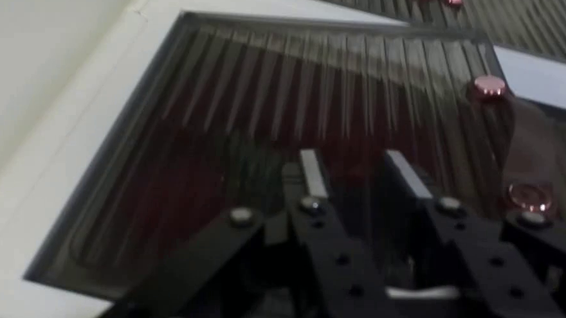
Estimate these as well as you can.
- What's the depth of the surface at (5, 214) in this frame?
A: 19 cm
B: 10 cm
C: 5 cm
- A: 19 cm
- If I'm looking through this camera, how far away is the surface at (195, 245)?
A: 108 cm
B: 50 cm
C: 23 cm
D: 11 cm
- D: 11 cm
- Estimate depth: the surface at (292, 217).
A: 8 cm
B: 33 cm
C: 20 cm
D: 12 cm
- D: 12 cm
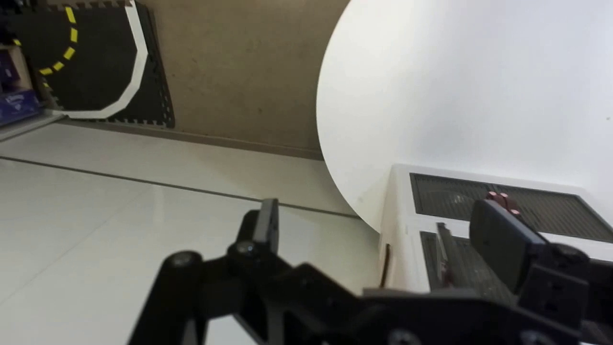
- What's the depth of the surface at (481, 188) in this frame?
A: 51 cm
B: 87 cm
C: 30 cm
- B: 87 cm
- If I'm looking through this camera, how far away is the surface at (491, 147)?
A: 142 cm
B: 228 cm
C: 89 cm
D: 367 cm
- C: 89 cm
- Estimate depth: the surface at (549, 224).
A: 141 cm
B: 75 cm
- B: 75 cm
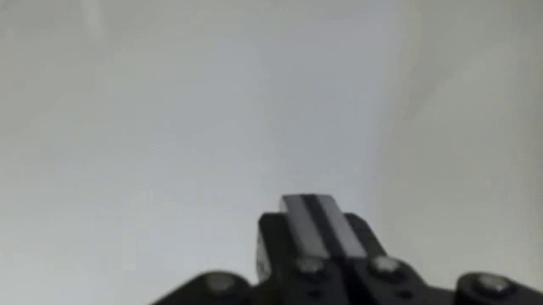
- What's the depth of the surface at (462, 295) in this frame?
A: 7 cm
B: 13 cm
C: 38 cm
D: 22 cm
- B: 13 cm
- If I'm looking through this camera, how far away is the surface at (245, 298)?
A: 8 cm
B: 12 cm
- B: 12 cm
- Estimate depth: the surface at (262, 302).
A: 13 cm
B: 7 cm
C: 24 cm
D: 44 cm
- A: 13 cm
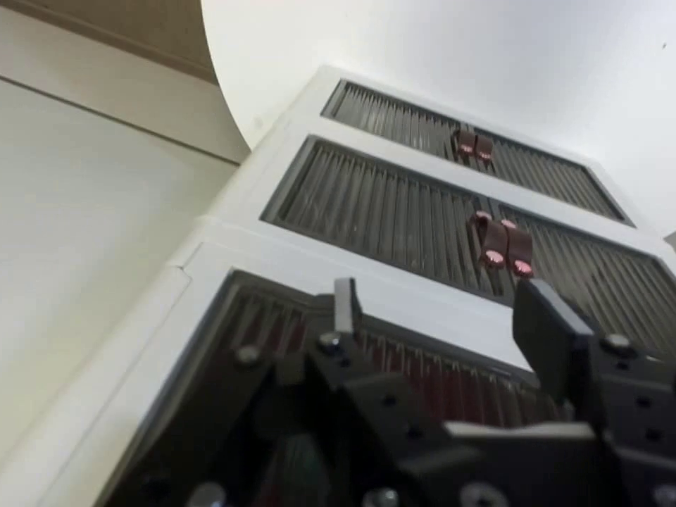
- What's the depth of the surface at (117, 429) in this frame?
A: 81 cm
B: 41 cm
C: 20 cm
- C: 20 cm
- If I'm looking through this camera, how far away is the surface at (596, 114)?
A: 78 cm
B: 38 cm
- A: 78 cm
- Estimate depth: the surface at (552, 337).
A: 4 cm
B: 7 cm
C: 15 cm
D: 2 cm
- C: 15 cm
